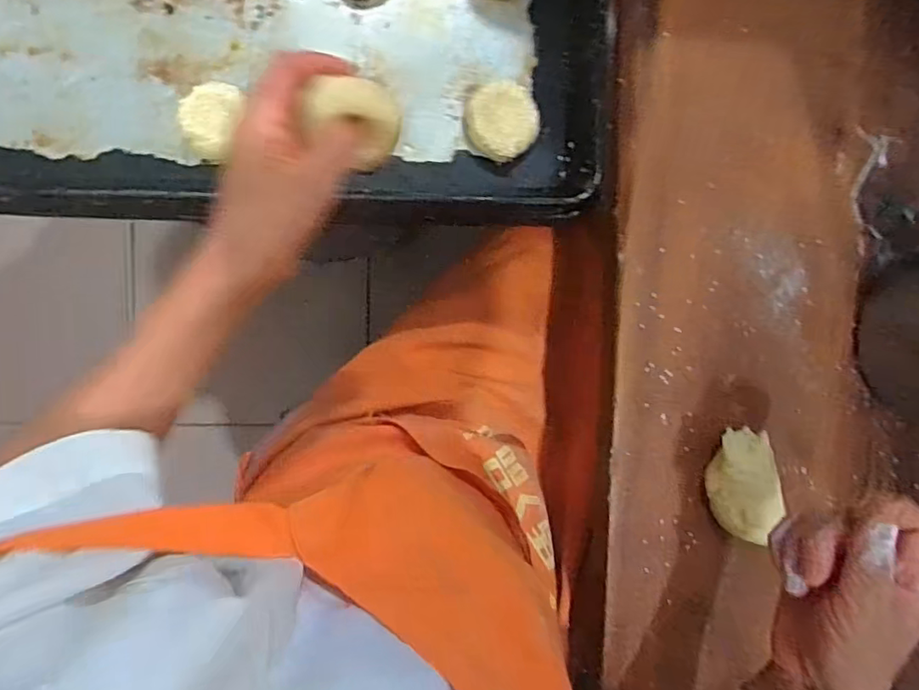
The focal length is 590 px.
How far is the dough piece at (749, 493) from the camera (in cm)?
42.3
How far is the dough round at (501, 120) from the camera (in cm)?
46.3
